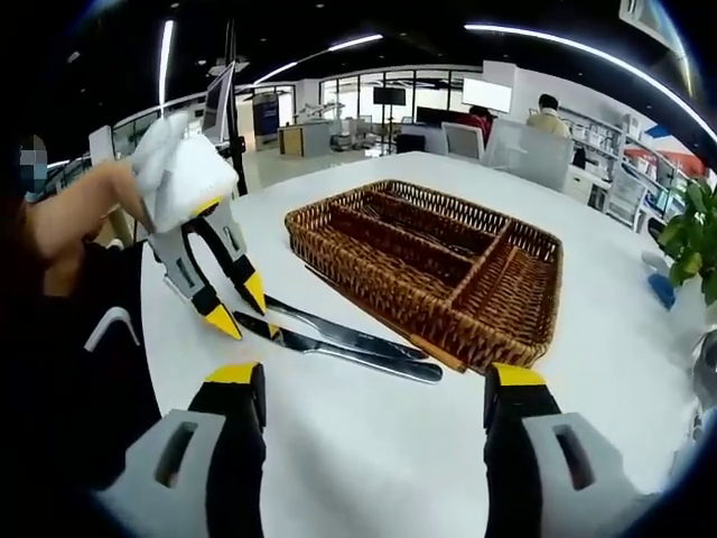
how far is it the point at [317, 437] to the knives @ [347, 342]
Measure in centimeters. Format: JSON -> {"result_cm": 9.5}
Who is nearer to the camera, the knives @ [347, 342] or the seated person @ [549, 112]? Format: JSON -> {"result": "knives"}
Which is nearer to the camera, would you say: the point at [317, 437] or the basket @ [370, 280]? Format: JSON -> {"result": "point at [317, 437]"}
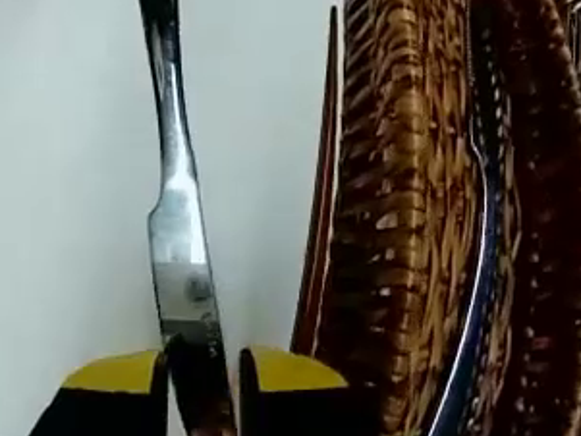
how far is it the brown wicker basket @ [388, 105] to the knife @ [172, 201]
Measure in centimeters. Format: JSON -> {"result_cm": 7.6}
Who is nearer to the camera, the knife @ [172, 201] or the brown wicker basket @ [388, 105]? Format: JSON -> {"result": "brown wicker basket"}
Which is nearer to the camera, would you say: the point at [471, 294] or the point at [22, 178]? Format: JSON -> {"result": "point at [22, 178]"}
